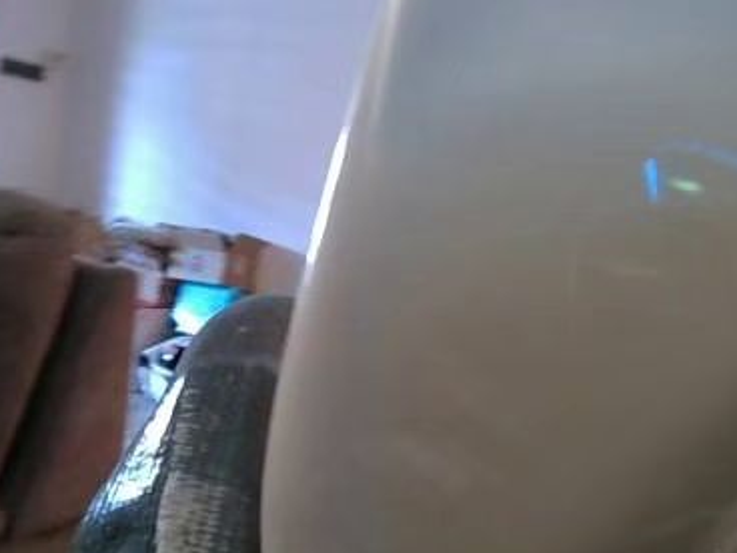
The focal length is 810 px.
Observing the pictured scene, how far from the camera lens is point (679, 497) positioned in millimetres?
64

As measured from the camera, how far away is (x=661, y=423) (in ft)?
0.199

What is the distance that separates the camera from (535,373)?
62mm

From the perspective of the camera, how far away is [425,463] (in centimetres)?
6.5

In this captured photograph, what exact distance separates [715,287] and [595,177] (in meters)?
0.011

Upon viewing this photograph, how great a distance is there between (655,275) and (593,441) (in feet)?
0.043

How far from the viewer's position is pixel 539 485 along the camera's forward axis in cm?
6.4

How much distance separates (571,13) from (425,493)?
37 millimetres

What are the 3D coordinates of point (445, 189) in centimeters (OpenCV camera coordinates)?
(0.6, -0.6, 6.2)

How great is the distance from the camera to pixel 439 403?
0.210 ft

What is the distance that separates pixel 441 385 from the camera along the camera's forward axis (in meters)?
0.064

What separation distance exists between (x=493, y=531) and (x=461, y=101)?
0.110ft

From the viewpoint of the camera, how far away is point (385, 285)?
0.212 ft

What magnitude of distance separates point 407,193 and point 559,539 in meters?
0.030

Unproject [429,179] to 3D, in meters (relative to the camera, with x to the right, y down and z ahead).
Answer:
(0.004, -0.007, 0.063)

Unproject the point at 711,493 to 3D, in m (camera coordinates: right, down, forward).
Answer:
(0.026, 0.017, 0.064)

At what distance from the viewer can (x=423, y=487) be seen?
66 millimetres
